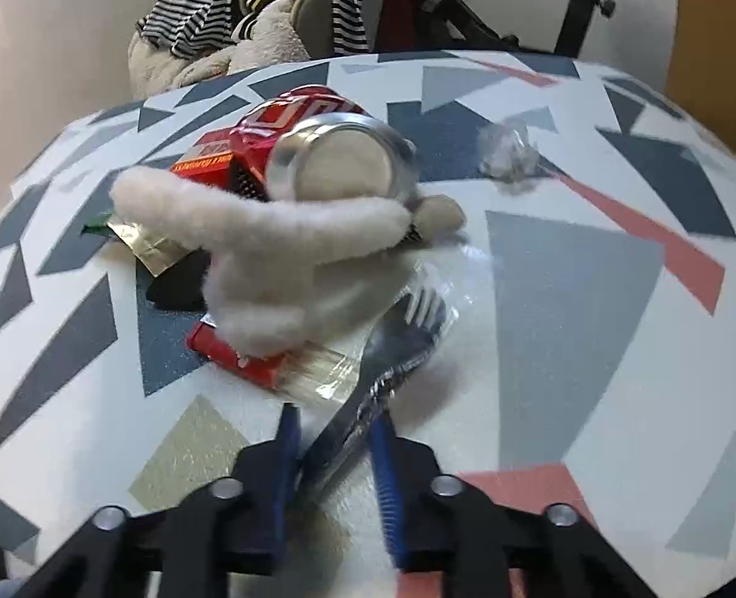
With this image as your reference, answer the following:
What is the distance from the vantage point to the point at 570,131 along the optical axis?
0.862 ft

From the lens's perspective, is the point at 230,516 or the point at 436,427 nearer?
the point at 230,516

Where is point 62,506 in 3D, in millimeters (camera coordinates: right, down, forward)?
(-129, 88, 108)

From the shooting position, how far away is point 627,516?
95mm

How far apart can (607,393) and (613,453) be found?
2.5cm

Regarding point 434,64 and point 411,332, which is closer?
point 411,332

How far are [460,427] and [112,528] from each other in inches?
4.30

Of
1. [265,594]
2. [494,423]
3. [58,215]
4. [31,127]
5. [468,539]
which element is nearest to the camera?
[468,539]

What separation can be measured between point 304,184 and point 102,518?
0.134 meters

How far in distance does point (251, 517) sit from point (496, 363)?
10.4 cm

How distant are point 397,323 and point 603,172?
204 mm

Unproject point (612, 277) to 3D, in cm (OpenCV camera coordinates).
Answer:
(12.0, -1.2, 16.1)

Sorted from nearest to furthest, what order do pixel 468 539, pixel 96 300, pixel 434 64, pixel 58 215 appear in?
1. pixel 468 539
2. pixel 96 300
3. pixel 58 215
4. pixel 434 64

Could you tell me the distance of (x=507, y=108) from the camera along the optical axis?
11.55 inches

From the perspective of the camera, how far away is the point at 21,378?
152mm

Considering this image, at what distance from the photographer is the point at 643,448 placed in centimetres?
10.9

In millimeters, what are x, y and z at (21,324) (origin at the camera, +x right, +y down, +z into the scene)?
(-231, 13, 182)

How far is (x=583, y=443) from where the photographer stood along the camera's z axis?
0.115 meters

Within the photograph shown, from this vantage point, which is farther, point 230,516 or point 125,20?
point 125,20

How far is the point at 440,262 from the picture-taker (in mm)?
176

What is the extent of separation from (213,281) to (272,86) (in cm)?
35.8

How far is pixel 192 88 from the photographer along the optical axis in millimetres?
457

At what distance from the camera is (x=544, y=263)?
0.559 feet
